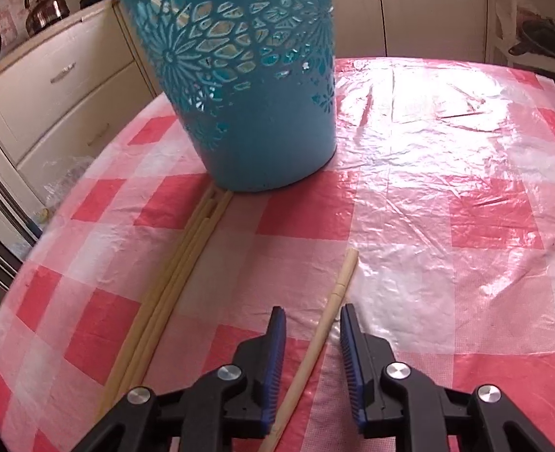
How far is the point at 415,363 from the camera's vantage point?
0.336 feet

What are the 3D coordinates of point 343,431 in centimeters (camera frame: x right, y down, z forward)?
(2.3, 7.9, 9.3)

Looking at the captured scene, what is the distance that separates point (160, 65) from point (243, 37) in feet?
0.17

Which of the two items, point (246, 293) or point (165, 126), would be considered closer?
point (246, 293)

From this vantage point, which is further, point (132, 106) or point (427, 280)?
point (132, 106)

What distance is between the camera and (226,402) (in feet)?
0.22

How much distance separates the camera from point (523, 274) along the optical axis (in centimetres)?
10.8

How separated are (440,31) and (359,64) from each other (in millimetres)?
788

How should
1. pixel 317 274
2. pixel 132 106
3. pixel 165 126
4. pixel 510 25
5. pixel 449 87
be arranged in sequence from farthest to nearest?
1. pixel 132 106
2. pixel 510 25
3. pixel 165 126
4. pixel 449 87
5. pixel 317 274

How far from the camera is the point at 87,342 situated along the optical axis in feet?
0.51

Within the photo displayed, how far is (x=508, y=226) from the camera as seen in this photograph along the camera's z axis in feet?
0.42

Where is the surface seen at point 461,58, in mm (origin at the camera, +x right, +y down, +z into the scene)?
(625, -613, 791)

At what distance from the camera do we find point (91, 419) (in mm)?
117

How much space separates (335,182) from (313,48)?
8.5 cm

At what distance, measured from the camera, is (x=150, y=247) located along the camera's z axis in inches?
7.64

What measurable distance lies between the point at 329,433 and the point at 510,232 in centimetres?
13.5

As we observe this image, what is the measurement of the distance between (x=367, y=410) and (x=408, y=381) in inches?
0.56

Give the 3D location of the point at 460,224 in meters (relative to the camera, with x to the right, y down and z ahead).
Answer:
(0.098, -0.002, 0.140)

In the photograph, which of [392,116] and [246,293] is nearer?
[246,293]

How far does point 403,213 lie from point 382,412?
0.12 m

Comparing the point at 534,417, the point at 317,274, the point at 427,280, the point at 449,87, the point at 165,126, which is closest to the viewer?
the point at 534,417

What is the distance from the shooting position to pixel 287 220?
0.579 feet

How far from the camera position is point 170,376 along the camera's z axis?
12.9 cm
